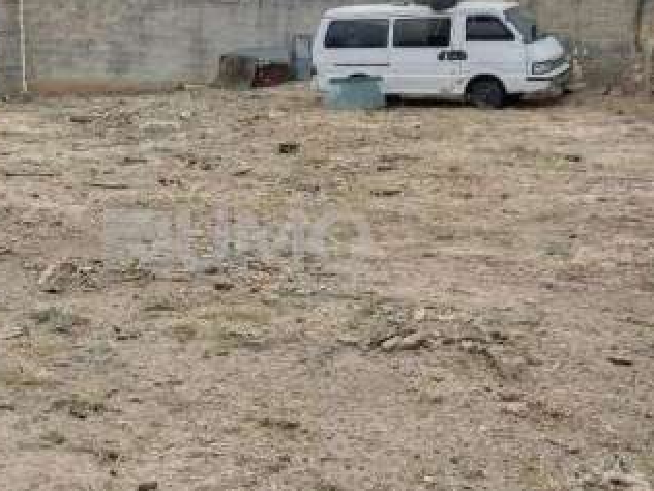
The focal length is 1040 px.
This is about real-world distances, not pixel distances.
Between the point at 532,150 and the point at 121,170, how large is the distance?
4.69 m

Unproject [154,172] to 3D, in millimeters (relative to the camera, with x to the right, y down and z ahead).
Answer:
(-1735, -728, 10359)

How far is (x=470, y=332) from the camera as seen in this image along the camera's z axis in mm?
5160

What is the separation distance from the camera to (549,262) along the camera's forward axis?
6.89 m

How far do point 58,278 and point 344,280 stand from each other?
1691 mm

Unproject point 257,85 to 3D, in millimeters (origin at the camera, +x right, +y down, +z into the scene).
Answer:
(-1386, -3171, 20712)

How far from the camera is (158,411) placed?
4.10 metres

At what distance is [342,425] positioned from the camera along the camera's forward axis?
400 centimetres

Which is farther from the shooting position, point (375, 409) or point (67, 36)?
point (67, 36)

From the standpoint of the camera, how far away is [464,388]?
4.43m

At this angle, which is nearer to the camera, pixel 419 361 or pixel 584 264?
pixel 419 361

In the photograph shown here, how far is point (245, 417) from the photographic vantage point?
160 inches

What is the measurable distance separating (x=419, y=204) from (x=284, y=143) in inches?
134

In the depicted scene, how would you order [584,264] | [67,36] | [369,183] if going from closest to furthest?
[584,264]
[369,183]
[67,36]

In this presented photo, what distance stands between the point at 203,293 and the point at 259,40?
1708 cm

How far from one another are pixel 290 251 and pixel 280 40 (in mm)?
16265

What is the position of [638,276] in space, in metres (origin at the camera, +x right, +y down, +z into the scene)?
(1.88, 0.19, 6.49)

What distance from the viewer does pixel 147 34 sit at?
20.6 metres

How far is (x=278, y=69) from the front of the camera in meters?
21.1

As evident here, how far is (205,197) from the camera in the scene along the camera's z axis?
9.03 m

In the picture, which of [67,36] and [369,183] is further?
[67,36]

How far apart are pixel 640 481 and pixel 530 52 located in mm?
13450

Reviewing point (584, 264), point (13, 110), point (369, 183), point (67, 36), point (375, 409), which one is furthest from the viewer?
point (67, 36)
